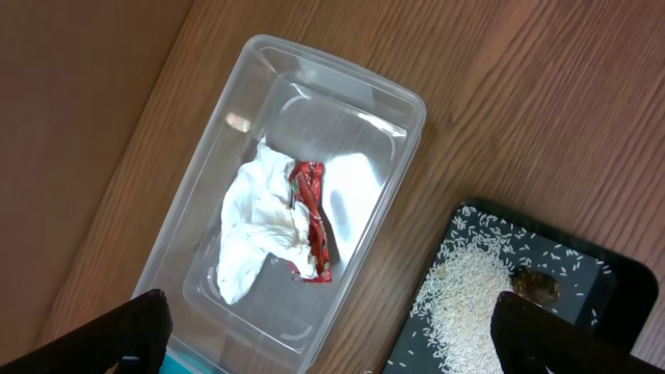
Relative to the end effector, the red wrapper @ 312,218 falls on the left.
